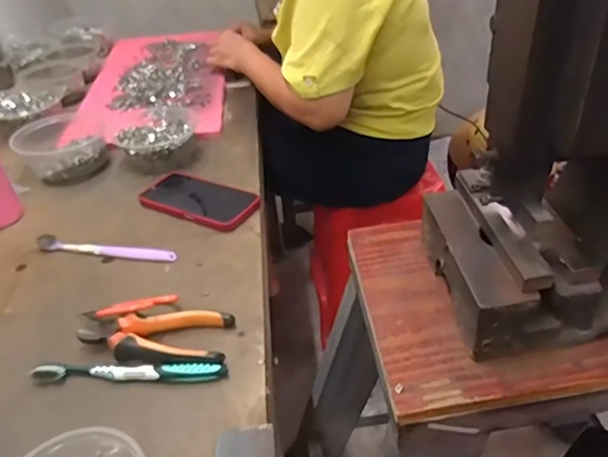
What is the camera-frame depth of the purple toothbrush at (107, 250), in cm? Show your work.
Edge pixels: (37, 241), (176, 255)
Real size across the line of sight ≈ 17.8 cm
Size in pixels = √((176 - 37)² + (255 - 241)²) = 140 px
Focal length ≈ 520 px
Distance = focal length · real size / size in pixels = 520 · 17.8 / 140 = 66.1 cm
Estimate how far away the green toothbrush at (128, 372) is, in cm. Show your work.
Edge pixels: (29, 373), (227, 372)
Real size across the line of sight ≈ 19.1 cm
Size in pixels = √((227 - 29)² + (373 - 372)²) = 198 px
Distance = focal length · real size / size in pixels = 520 · 19.1 / 198 = 50.2 cm
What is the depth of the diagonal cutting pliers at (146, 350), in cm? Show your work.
Edge pixels: (80, 329), (233, 327)
Real size across the line of sight ≈ 15.6 cm
Size in pixels = √((233 - 80)² + (329 - 327)²) = 153 px
Distance = focal length · real size / size in pixels = 520 · 15.6 / 153 = 53.0 cm
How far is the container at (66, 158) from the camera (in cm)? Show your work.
Edge pixels: (35, 120), (89, 177)
Real size across the line of sight ≈ 12.5 cm
Size in pixels = √((89 - 35)² + (177 - 120)²) = 79 px
Distance = focal length · real size / size in pixels = 520 · 12.5 / 79 = 82.3 cm
